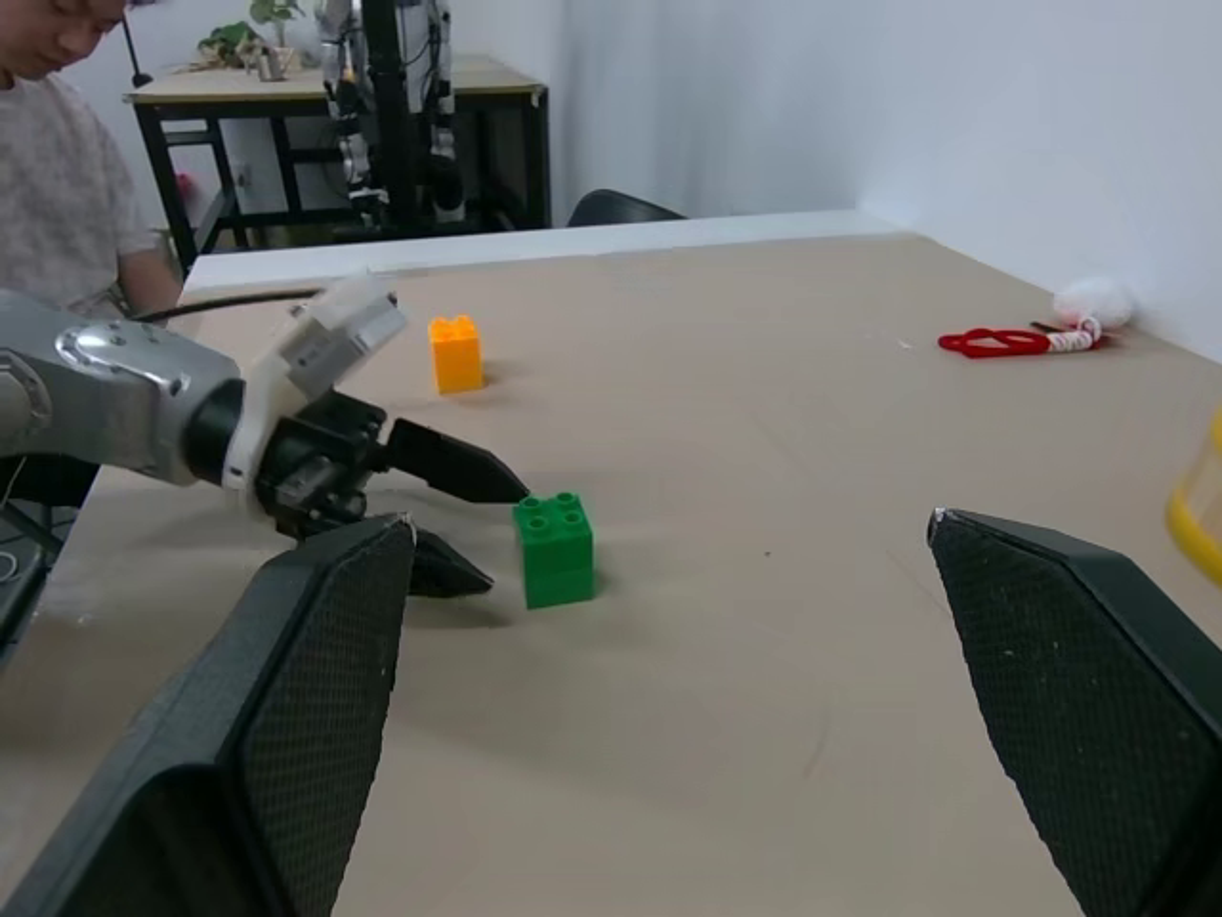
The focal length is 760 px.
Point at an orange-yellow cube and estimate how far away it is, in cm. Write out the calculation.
Position in the image: (455, 339)
Edges: (452, 321), (462, 391)
Span in pixels = √((462 - 452)² + (391 - 321)²) = 71 px
Real span ≈ 4.7 cm
Distance from the camera = focal length × real span / span in pixels = 760 × 4.7 / 71 = 50.3 cm
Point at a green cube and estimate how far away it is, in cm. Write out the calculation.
Position in the image: (554, 526)
Edges: (549, 502), (564, 602)
Span in pixels = √((564 - 549)² + (602 - 502)²) = 101 px
Real span ≈ 4.4 cm
Distance from the camera = focal length × real span / span in pixels = 760 × 4.4 / 101 = 33.1 cm
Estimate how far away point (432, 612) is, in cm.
32.6
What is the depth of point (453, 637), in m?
0.31
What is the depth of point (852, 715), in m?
0.28
